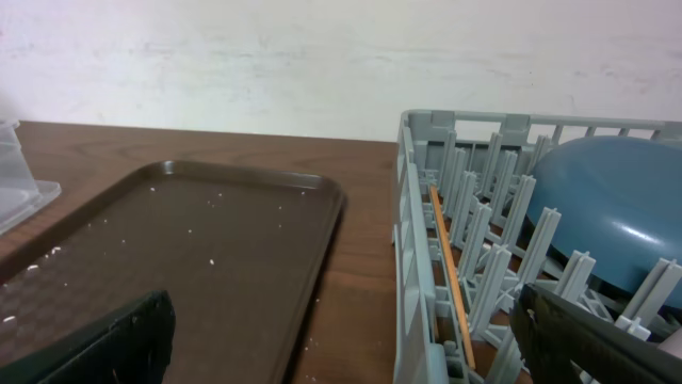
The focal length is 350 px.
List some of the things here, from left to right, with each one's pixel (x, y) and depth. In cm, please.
1. brown tray: [239, 254]; 35.8 cm
2. wooden chopstick: [451, 270]; 31.5 cm
3. gray plastic dish rack: [480, 163]; 46.2 cm
4. blue bowl: [618, 200]; 27.3 cm

